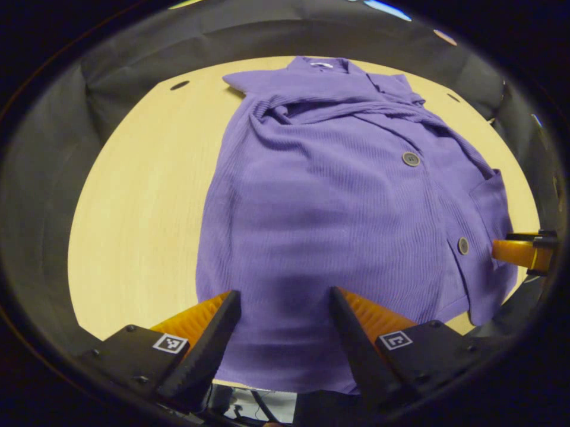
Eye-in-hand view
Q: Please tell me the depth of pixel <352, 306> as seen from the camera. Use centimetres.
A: 11.1 centimetres
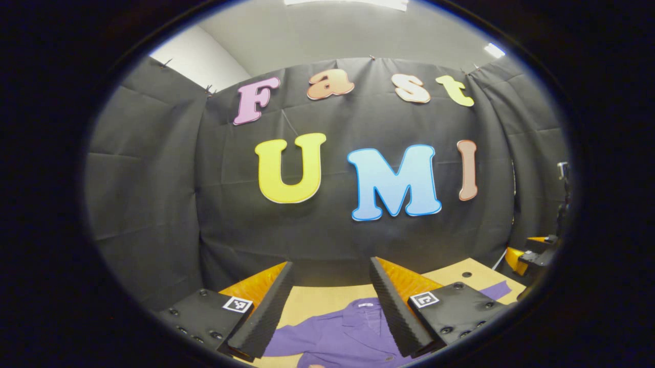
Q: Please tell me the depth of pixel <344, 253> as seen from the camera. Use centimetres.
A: 67.8 centimetres
